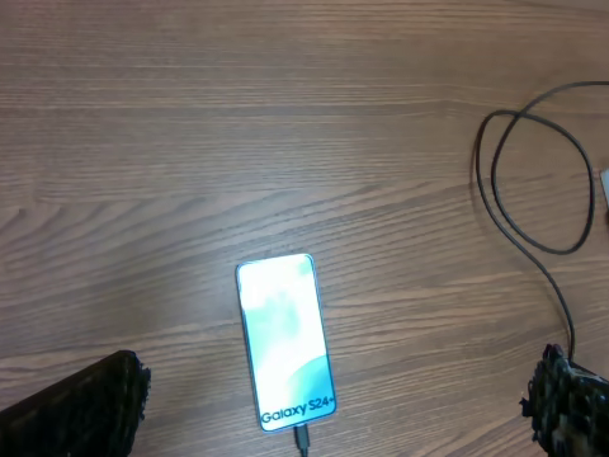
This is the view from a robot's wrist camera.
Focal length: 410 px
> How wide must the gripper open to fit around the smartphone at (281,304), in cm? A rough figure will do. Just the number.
7
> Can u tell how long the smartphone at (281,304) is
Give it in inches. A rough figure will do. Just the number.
6
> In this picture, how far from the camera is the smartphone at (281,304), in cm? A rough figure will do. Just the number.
40
